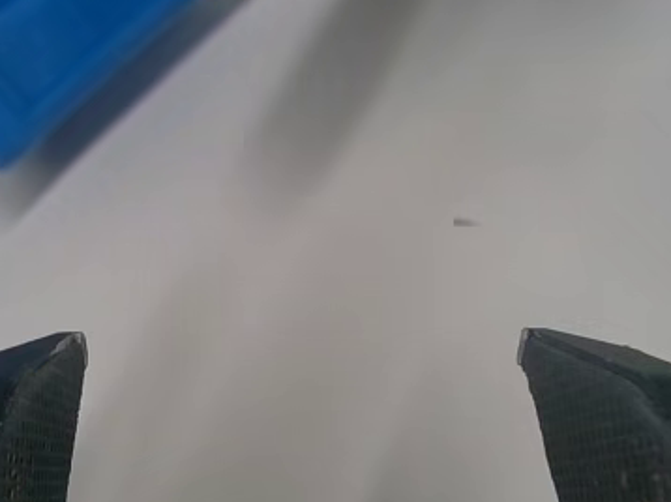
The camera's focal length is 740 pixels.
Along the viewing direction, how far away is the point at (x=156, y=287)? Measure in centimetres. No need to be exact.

18 cm

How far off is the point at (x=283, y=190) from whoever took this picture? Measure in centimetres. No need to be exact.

21 cm

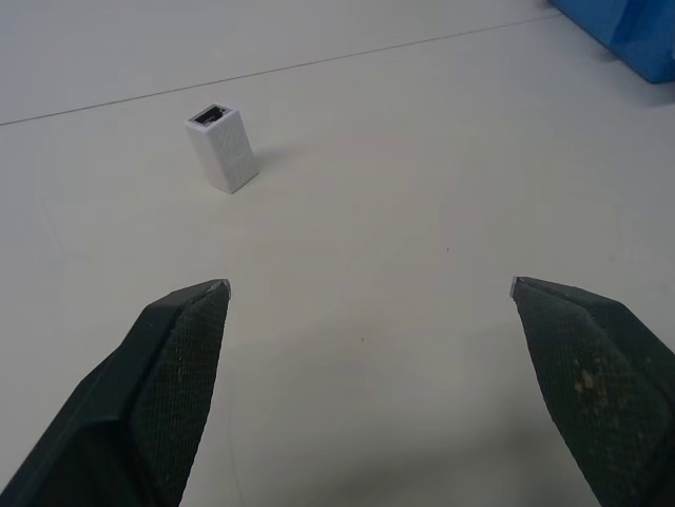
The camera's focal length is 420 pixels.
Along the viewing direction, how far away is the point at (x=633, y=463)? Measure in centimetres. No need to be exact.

6 cm

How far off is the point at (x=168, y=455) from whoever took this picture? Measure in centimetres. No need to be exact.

7 cm

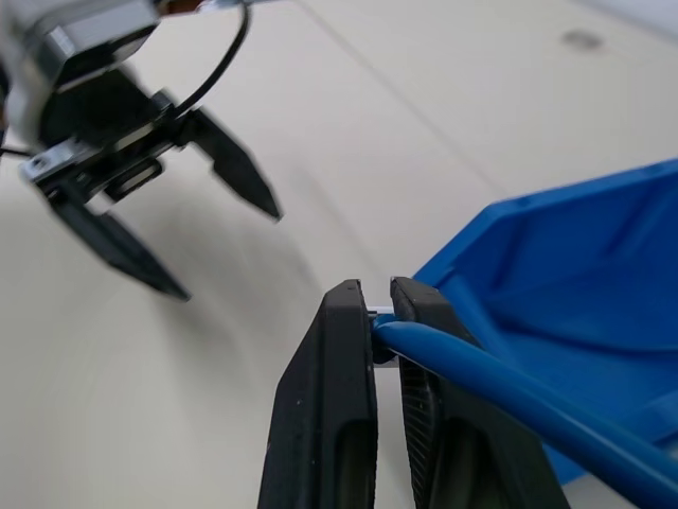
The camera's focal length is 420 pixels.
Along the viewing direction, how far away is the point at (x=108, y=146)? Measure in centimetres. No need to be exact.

21 cm

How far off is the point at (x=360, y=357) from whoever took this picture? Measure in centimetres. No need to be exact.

7 cm

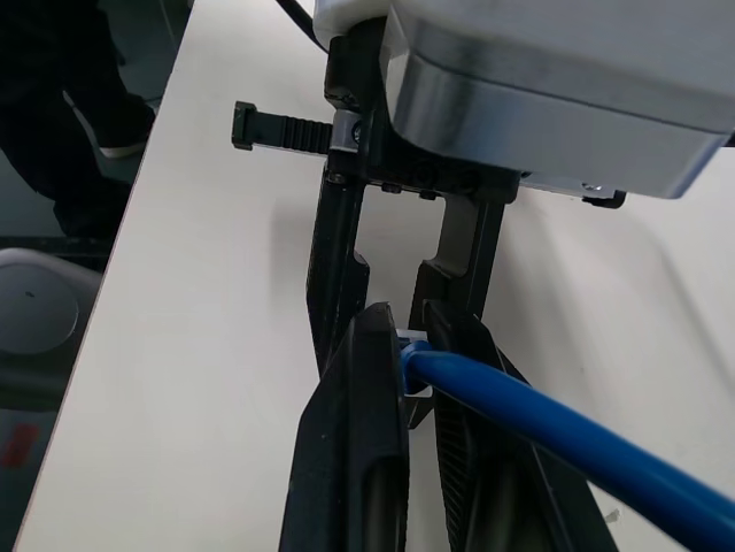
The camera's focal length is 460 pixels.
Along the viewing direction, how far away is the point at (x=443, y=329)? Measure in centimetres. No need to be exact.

8 cm

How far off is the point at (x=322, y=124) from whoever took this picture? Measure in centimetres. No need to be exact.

12 cm

